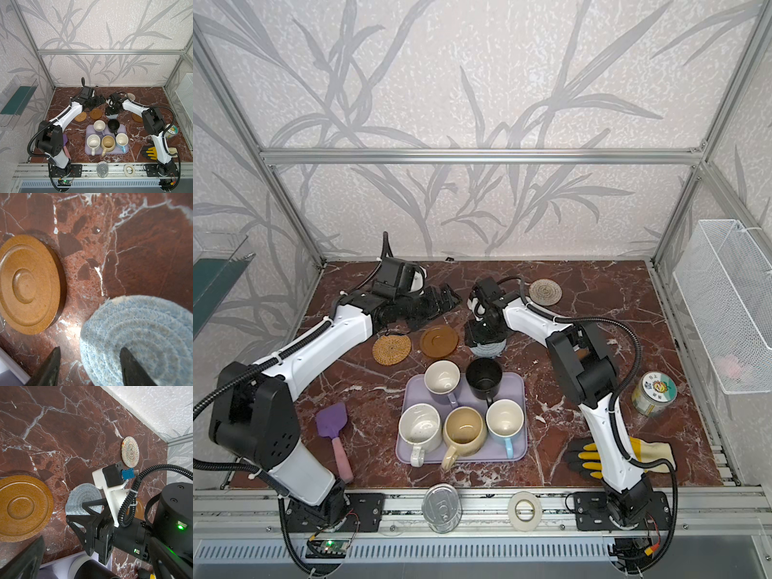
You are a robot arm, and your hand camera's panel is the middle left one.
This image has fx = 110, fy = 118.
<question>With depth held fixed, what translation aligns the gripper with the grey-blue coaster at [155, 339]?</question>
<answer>Right by 5.4 cm, then up by 1.6 cm</answer>
